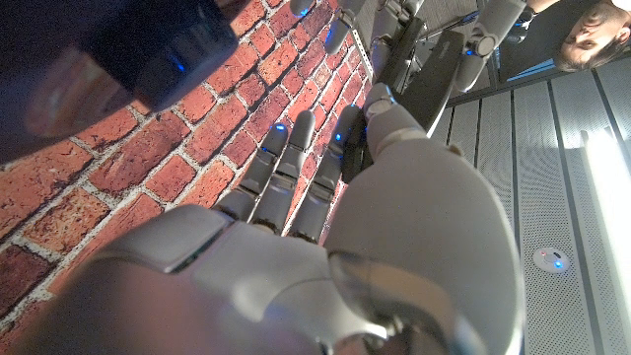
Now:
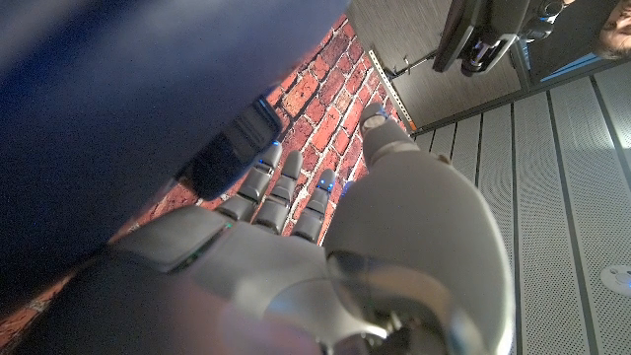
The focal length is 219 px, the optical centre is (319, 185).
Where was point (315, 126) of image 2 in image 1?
[291, 98]
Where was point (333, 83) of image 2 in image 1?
[313, 55]
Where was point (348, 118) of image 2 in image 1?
[326, 95]
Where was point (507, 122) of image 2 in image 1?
[474, 116]
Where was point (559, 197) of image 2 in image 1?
[509, 188]
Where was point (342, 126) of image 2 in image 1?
[320, 102]
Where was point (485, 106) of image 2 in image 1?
[458, 99]
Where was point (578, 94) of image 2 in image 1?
[536, 96]
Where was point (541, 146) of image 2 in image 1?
[501, 141]
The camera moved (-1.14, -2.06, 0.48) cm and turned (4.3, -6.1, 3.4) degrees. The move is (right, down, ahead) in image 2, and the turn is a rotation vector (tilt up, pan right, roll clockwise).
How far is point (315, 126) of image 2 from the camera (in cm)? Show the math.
Match in image 1: (291, 98)
Lens distortion: small, but non-square pixels can throw off triangulation
Depth by eye ≈ 71.8 cm
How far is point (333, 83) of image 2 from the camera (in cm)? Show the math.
Match in image 1: (313, 55)
Lens distortion: small, but non-square pixels can throw off triangulation
Depth by eye ≈ 81.0 cm
